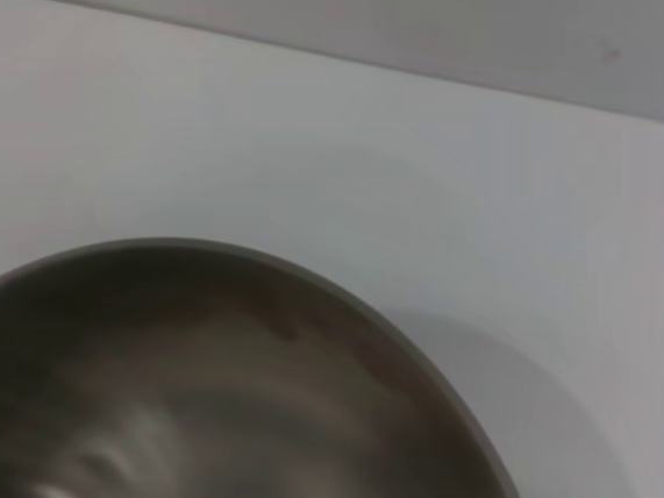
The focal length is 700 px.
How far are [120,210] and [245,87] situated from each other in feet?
0.354

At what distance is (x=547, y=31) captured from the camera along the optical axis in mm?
363

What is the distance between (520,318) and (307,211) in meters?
0.125

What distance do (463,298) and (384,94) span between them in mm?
142

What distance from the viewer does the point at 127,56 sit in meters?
0.472

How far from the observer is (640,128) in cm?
36.7

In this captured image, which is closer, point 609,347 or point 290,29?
point 609,347

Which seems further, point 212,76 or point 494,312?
point 212,76

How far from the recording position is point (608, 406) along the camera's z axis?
0.966ft

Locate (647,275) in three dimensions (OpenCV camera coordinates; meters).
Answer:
(0.144, 0.012, 0.323)

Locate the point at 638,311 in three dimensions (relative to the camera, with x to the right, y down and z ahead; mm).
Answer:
(136, 28, 315)

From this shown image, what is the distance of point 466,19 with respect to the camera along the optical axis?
14.84 inches

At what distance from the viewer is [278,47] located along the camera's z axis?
0.449 m

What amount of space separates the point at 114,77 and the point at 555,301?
1.024ft

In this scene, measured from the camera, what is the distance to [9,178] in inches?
16.98

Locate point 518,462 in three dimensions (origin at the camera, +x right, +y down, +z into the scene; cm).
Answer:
(7.6, 8.7, 28.9)

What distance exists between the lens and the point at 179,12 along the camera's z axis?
47.4 cm

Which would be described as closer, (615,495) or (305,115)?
(615,495)

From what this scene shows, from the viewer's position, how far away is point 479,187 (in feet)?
1.199

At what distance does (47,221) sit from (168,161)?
77 millimetres

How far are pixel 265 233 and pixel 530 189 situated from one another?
0.139 m
